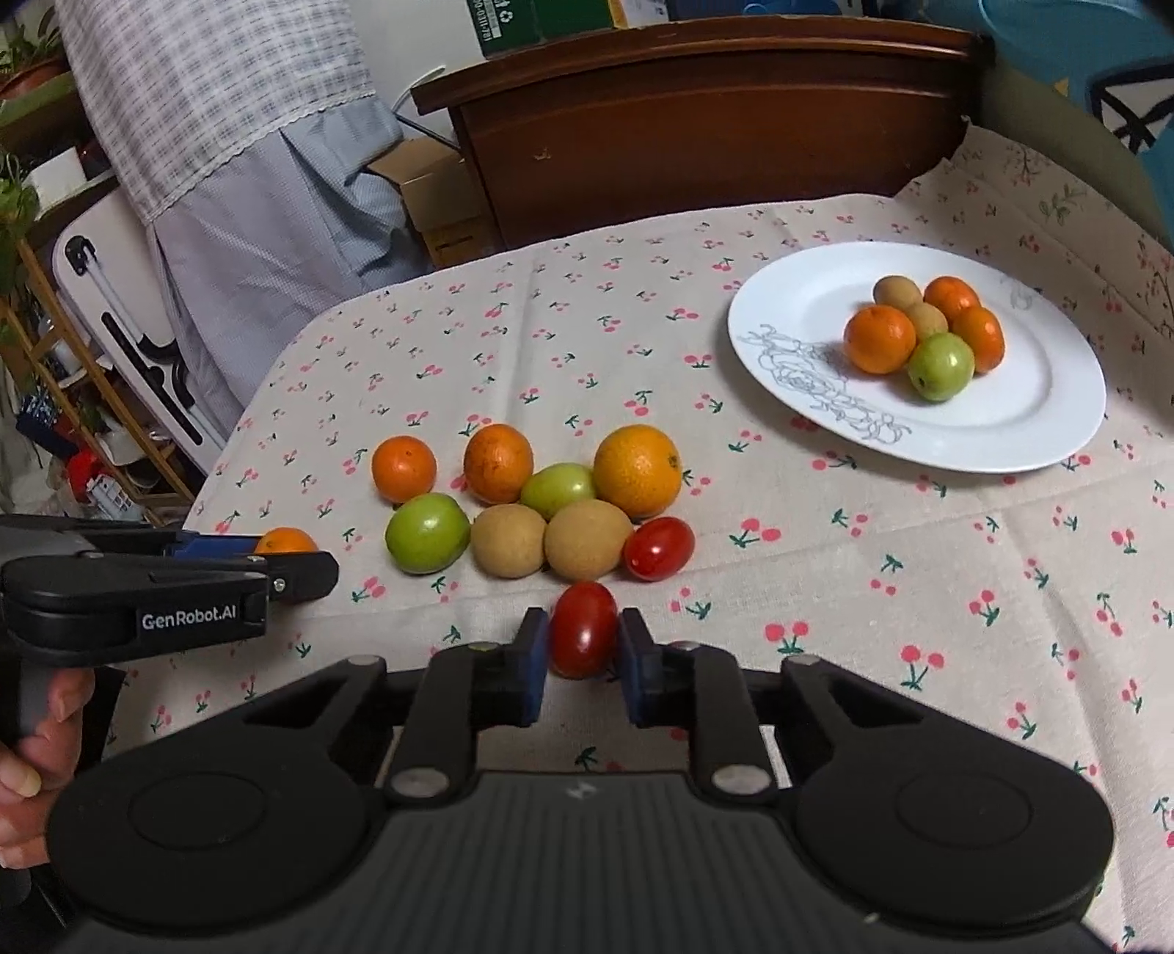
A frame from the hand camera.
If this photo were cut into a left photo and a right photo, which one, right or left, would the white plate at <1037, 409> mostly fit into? right
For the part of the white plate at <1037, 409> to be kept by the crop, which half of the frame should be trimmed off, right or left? left
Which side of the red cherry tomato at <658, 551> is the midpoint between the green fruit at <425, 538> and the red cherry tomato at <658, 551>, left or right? left
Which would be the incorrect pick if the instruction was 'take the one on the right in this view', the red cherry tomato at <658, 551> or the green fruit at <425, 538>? the green fruit
